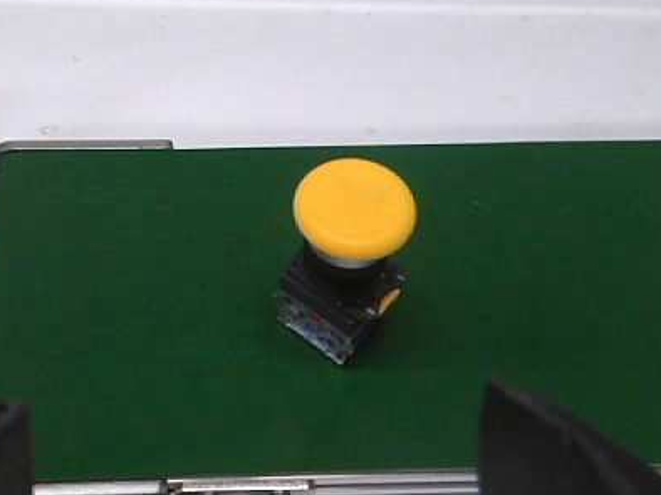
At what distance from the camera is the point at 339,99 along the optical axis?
1.570ft

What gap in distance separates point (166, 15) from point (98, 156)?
0.599ft

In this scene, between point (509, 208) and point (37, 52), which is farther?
point (37, 52)

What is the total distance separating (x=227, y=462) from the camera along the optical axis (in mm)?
283

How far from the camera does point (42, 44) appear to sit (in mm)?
479

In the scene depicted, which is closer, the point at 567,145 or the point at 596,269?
the point at 596,269

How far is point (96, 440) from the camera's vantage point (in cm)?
28.2

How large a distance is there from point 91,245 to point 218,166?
0.07 m

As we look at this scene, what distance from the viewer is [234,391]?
0.977ft

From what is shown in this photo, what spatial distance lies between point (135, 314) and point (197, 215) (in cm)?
5.3

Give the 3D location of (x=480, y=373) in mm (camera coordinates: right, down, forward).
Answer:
(55, 47, 313)

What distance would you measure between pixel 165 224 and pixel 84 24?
0.22 meters

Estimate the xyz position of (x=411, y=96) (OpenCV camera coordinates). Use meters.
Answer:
(0.047, -0.087, 0.484)

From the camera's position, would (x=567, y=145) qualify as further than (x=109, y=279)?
Yes

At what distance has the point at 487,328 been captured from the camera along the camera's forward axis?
324 mm

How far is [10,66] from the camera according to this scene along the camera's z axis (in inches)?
18.41

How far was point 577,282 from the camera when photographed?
0.34 metres

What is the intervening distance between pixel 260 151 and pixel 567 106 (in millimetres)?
214

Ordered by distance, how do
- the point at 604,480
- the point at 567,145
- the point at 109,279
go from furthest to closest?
1. the point at 567,145
2. the point at 109,279
3. the point at 604,480

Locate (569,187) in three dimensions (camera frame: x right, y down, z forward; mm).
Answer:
(102, -26, 368)

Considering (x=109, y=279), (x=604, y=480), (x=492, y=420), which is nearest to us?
(x=604, y=480)

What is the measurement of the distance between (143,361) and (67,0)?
29.5cm

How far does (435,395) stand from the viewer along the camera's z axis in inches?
12.03
